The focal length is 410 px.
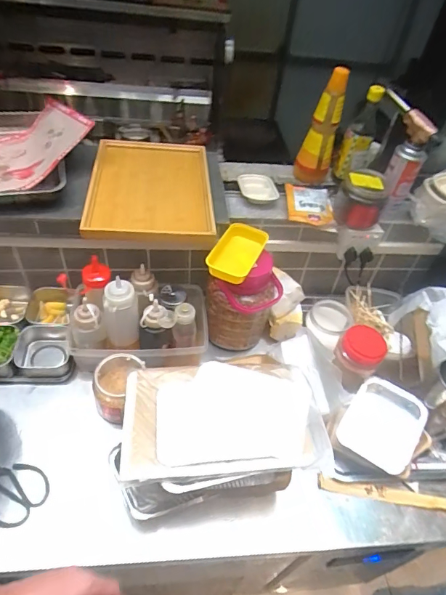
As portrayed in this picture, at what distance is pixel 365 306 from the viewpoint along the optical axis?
105.0cm

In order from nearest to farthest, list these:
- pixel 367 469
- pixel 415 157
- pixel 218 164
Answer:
pixel 367 469 < pixel 415 157 < pixel 218 164

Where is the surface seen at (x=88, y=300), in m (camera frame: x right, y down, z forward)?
(-0.265, 0.006, 0.800)

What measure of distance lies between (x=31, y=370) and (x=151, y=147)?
61.1cm

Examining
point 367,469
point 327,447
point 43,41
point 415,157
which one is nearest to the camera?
point 327,447

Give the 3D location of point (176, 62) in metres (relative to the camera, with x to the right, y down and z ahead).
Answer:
(-0.226, -1.152, 2.000)

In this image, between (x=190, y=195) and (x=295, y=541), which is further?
(x=190, y=195)

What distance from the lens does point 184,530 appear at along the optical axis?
0.726 metres

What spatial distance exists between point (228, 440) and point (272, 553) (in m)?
0.226

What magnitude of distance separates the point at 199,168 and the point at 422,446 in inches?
30.38

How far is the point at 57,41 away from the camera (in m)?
1.631

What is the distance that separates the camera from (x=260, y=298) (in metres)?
0.873

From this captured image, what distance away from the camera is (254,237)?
2.811ft

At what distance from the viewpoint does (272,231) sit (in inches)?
38.04

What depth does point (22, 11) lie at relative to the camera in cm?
143.1

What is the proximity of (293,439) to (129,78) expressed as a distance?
1.980m

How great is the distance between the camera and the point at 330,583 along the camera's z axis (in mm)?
1223

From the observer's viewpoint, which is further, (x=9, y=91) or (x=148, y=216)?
(x=9, y=91)

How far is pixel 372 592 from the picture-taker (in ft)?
4.400

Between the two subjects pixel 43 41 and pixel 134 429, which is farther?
pixel 43 41

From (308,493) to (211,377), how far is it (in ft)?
0.945

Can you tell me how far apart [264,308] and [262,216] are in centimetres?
23.3

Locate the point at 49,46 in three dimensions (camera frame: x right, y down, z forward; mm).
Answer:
(-684, -989, 1612)
